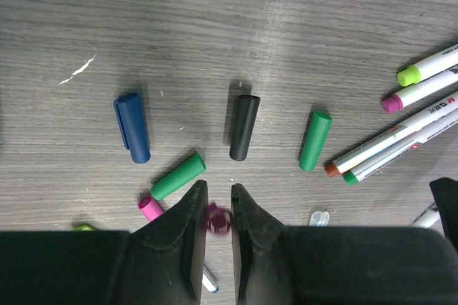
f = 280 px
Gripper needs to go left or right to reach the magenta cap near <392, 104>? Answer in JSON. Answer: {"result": "right"}
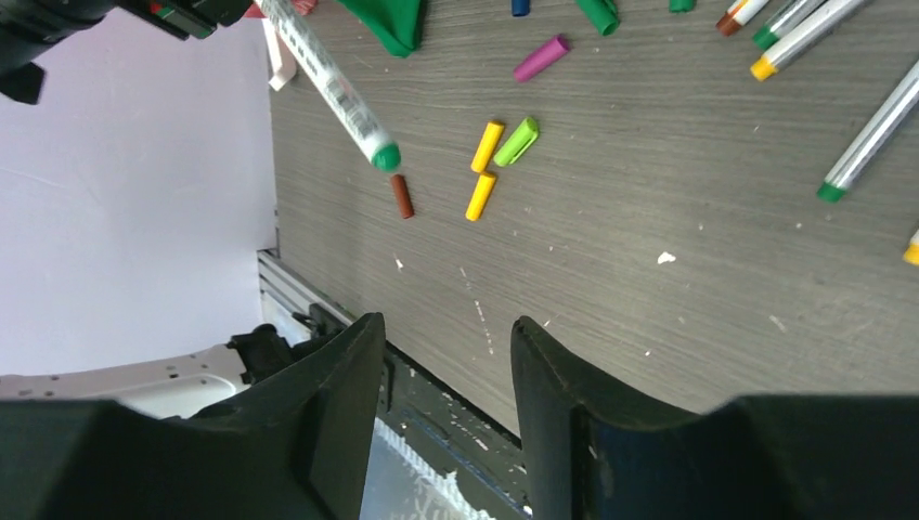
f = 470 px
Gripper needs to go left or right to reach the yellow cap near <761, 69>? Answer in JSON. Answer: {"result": "right"}
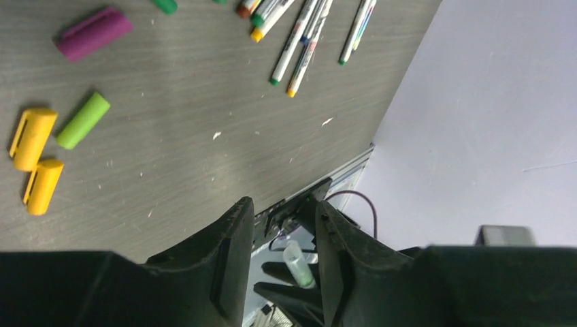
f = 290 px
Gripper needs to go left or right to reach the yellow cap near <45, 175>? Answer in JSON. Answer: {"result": "left"}
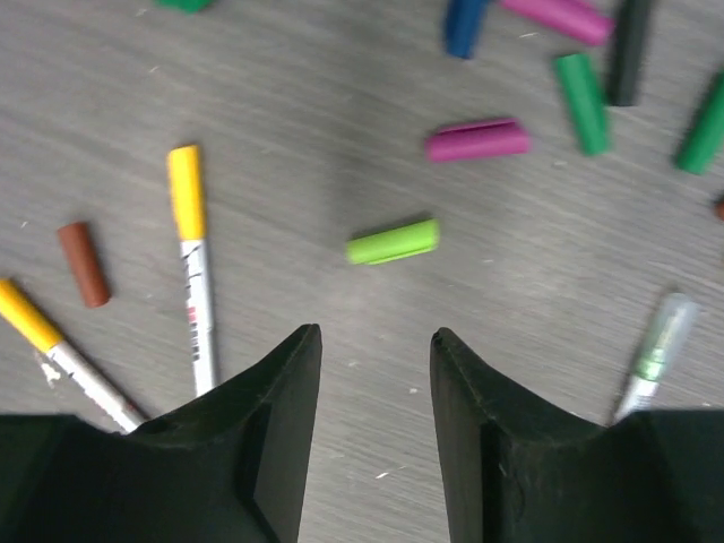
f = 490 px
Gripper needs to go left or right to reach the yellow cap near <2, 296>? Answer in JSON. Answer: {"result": "left"}
